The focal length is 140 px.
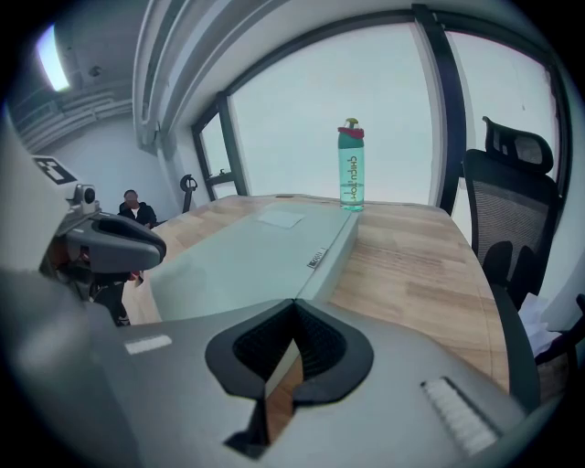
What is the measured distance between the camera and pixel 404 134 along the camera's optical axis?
491mm

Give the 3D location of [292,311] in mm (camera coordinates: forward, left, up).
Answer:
(97, 2, -62)

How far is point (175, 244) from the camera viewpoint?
399 mm

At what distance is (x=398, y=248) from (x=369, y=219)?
13.6cm

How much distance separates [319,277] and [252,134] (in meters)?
1.35

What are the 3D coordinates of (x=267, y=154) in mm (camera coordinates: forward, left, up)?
(1068, 236, 646)

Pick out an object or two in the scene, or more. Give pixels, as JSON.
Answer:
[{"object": "windows", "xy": [214, 148]}]

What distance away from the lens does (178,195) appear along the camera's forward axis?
198.2 cm

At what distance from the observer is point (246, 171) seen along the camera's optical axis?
4.370 feet

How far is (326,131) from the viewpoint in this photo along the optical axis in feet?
2.34

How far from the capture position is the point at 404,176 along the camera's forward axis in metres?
0.59

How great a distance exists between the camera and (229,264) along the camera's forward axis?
16.5cm

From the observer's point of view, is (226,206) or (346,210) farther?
(226,206)

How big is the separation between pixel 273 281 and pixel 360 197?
0.36m

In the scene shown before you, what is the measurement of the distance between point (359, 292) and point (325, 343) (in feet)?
0.41

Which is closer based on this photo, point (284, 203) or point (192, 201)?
point (284, 203)

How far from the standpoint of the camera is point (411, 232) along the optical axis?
0.860 feet

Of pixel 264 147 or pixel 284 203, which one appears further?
pixel 264 147
